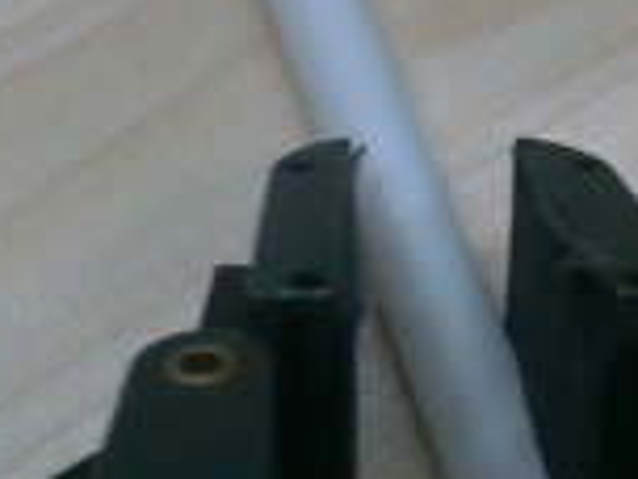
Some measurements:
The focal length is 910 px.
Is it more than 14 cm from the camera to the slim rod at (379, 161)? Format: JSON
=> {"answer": false}
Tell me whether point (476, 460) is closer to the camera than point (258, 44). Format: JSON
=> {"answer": true}
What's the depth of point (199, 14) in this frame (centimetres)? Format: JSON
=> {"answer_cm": 12.9}
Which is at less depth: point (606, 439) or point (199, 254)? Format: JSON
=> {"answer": "point (606, 439)"}
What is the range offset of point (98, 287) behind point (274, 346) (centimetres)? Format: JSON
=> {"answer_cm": 4.3}
